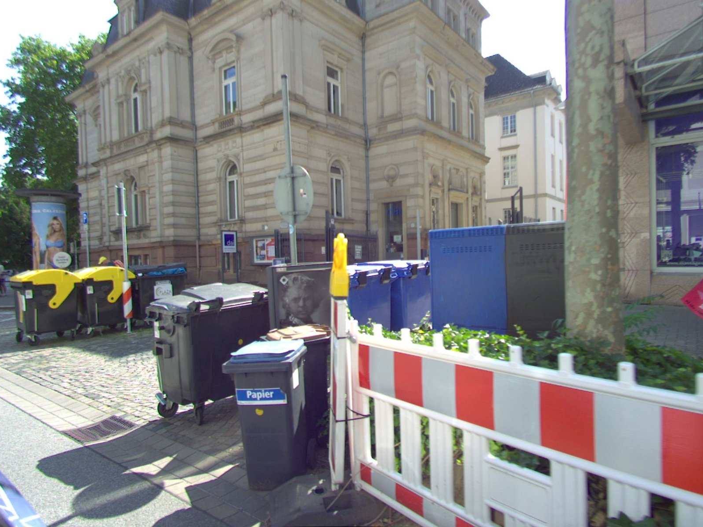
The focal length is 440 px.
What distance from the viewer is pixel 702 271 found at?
28.7ft

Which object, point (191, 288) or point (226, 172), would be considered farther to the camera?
point (226, 172)

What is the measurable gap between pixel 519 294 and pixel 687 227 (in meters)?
6.53

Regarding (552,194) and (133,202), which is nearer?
(133,202)

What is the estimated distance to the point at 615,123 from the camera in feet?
7.92

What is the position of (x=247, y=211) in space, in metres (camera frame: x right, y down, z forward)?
(-4.47, -2.16, 18.63)

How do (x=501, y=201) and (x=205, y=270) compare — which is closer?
(x=205, y=270)

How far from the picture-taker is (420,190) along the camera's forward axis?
20033 mm

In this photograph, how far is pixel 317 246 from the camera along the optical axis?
18507mm

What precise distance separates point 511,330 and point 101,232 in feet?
92.5

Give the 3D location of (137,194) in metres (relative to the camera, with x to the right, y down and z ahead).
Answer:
(-10.88, -3.38, 21.99)

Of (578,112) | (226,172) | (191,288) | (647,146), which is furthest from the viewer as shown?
(226,172)

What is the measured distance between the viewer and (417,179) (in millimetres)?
19915

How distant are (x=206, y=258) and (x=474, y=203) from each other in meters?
14.9

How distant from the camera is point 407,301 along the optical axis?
6.78 meters

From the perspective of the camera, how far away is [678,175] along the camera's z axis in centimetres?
937

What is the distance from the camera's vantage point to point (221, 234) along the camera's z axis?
64.7ft

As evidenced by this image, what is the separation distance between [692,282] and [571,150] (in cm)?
815

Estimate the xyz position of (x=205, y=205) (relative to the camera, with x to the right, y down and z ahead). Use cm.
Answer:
(-685, -264, 2038)

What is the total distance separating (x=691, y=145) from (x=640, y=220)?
186cm

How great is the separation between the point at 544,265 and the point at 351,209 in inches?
624

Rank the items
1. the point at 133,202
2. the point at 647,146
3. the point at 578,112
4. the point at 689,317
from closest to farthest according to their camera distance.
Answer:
the point at 578,112 → the point at 689,317 → the point at 647,146 → the point at 133,202

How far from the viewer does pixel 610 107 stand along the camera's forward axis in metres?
2.45
